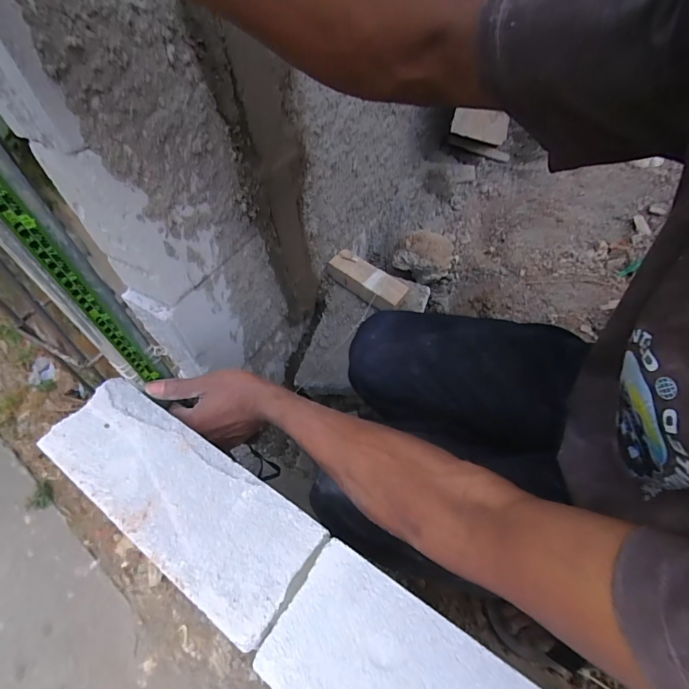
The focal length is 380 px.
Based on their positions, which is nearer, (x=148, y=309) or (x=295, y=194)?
(x=148, y=309)

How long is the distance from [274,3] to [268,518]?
0.376 meters

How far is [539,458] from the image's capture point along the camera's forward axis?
420 mm

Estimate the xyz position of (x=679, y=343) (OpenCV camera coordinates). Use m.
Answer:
(0.195, 0.000, 0.221)

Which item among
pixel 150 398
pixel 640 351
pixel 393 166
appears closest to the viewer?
pixel 640 351

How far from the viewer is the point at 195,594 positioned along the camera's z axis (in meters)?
0.292

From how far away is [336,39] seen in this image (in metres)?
0.272

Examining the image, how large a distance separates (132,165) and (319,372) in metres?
0.449

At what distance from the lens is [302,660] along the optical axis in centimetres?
26.3

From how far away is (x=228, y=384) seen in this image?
0.431 meters

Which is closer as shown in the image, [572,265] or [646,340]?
[646,340]

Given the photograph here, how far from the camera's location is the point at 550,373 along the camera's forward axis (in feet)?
1.400

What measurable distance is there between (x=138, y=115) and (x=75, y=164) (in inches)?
3.05

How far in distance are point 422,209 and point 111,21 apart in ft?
2.392

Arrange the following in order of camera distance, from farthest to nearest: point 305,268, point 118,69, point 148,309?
point 305,268 > point 148,309 > point 118,69

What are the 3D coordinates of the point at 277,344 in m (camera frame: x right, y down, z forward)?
(-0.134, 0.000, 0.756)

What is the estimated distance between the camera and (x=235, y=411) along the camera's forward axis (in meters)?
0.430

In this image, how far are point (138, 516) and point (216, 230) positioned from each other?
353 mm

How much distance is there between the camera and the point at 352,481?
1.114 feet

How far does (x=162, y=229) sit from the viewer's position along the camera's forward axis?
0.441 m

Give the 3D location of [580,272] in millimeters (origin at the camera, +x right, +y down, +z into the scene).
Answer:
(465, -143, 746)

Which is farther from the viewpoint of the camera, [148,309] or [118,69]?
[148,309]

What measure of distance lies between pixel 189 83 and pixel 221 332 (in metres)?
0.327
